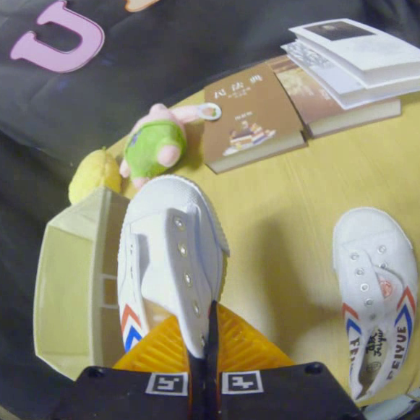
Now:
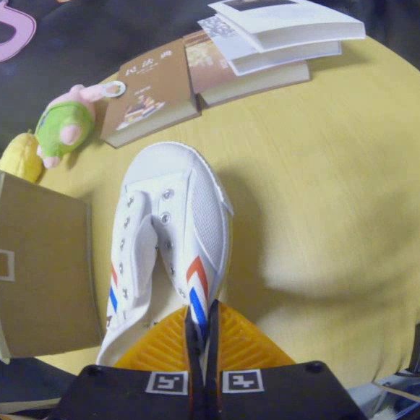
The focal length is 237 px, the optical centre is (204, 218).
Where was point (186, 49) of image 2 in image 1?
[277, 75]
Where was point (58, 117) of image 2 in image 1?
[153, 136]
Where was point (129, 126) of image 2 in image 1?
[237, 152]
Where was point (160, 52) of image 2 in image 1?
[247, 76]
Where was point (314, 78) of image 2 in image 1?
[404, 113]
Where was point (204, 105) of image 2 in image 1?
[311, 135]
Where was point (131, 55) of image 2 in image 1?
[209, 75]
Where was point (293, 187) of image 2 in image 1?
[399, 217]
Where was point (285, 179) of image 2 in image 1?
[393, 210]
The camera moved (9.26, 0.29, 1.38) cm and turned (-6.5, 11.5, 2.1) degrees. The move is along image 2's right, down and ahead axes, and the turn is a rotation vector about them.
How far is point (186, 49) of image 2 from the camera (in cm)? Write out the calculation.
Match in image 1: (277, 75)
Lens distortion: too large to triangulate
Depth by eye: about 34.3 cm
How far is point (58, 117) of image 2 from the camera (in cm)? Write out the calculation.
Match in image 1: (153, 136)
Lens distortion: too large to triangulate
Depth by eye: about 33.7 cm
